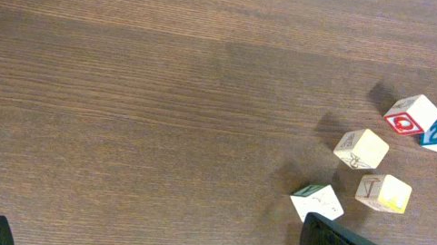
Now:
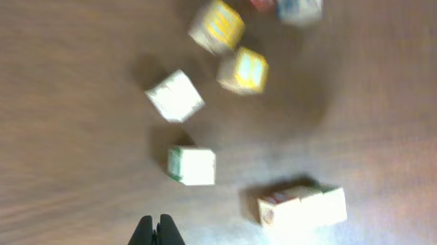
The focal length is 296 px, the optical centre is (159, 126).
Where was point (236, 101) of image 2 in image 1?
[374, 218]
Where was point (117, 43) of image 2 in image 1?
[272, 149]
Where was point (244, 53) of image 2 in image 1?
[391, 177]
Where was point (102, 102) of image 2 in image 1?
[252, 197]
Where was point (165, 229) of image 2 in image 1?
on the gripper
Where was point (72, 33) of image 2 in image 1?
[238, 136]
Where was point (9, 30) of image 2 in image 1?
[193, 128]
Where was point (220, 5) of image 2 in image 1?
[370, 133]
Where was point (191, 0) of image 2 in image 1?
[338, 121]
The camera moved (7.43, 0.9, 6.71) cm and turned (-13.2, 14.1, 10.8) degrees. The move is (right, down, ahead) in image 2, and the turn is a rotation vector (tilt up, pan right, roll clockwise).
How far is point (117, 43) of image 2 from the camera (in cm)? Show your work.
Same point in image 1: (272, 149)
Lens distortion: small
With the camera's turn undone = (272, 149) rotated by (13.2, -14.1, -10.8) degrees = (191, 67)
Shift in x = 191 − 117 = 74 px
Pixels from centre = 191 − 159 = 32 px
Depth = (focal length × move right − pixels from centre × move ahead) ÷ shift = (296 × 7.43 − 32 × 6.71) ÷ 74 = (2199.28 − 214.72) ÷ 74 = 1984.56 ÷ 74 = 26.8 cm
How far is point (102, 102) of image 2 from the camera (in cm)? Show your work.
Same point in image 1: (252, 197)
Lens distortion: small
With the camera's turn undone = (252, 197) rotated by (13.2, -14.1, -10.8) degrees = (180, 115)
Shift in x = 180 − 102 = 78 px
Pixels from centre = 180 − 159 = 21 px
Depth = (focal length × move right − pixels from centre × move ahead) ÷ shift = (296 × 7.43 − 21 × 6.71) ÷ 78 = (2199.28 − 140.91) ÷ 78 = 2058.37 ÷ 78 = 26.4 cm
